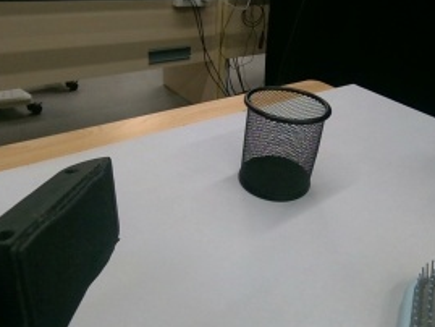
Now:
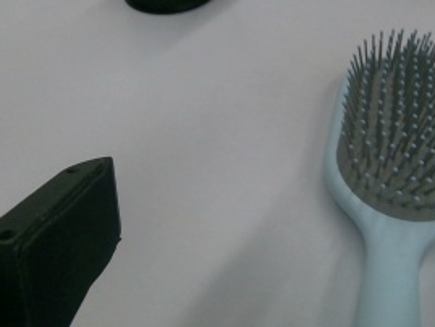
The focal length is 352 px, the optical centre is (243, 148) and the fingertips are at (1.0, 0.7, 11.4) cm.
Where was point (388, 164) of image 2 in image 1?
out of view
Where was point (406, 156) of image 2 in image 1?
out of view
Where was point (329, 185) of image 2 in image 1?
out of view
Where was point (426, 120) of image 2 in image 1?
out of view
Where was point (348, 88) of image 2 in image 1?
[417, 295]
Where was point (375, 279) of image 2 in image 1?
out of view
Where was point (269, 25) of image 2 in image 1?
[346, 226]
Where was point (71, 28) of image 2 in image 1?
[200, 195]
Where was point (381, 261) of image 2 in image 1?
out of view
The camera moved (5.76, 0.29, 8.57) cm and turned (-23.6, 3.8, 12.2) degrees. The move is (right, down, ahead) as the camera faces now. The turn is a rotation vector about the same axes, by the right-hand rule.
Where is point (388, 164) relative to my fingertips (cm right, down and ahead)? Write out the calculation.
Same point in image 1: out of view, so can't triangulate
Estimated depth ≈ 15.2 cm
Right of the camera = (x − centre x) × depth ÷ focal length = (388 − 243) × 15.2 ÷ 352 = 6.3 cm
Down from the camera = (y − centre y) × depth ÷ focal length = (164 − 148) × 15.2 ÷ 352 = 0.7 cm
From the fingertips = (right, down, depth) − fingertips = (6.3, 0.7, 15.2) − (1.0, 0.7, 11.4) = (5.3, 0.0, 3.8) cm
If I closed now, would that point be between the fingertips? no
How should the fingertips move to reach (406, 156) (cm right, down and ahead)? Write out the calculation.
Same point in image 1: out of view, so can't triangulate
Estimated depth ≈ 15.2 cm
Right of the camera = (x − centre x) × depth ÷ focal length = (406 − 243) × 15.2 ÷ 352 = 7.0 cm
Down from the camera = (y − centre y) × depth ÷ focal length = (156 − 148) × 15.2 ÷ 352 = 0.3 cm
From the fingertips = (right, down, depth) − fingertips = (7.0, 0.3, 15.2) − (1.0, 0.7, 11.4) = (6.0, -0.4, 3.8) cm
If I closed now, would that point be between the fingertips? no
